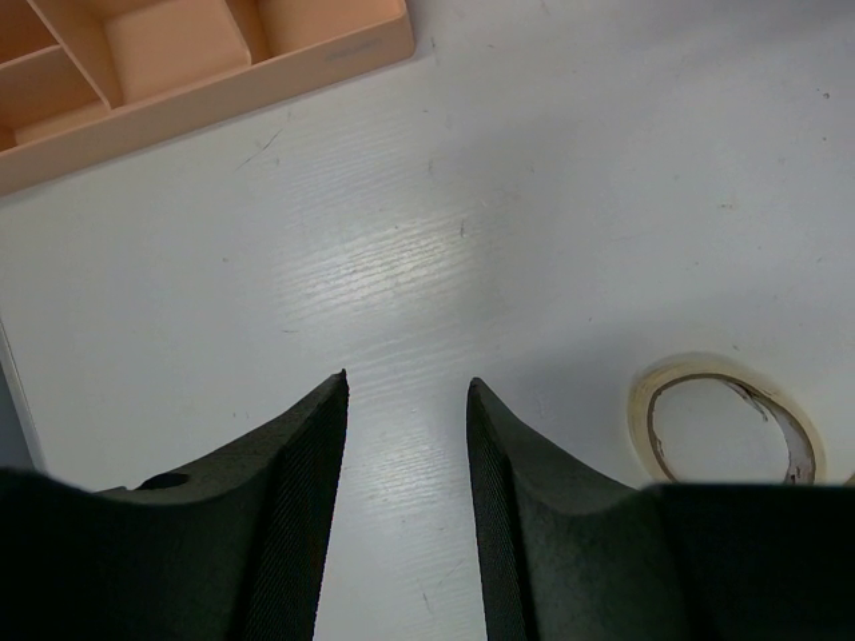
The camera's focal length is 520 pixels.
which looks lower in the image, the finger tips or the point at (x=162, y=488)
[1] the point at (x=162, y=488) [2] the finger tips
[1] the point at (x=162, y=488)
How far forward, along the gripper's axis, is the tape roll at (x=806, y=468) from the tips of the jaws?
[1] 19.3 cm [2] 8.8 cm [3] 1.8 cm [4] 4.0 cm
[4] 4.0 cm
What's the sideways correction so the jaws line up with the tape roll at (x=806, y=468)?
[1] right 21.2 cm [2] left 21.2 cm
[1] right 21.2 cm
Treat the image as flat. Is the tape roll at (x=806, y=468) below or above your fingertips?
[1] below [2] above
[1] below
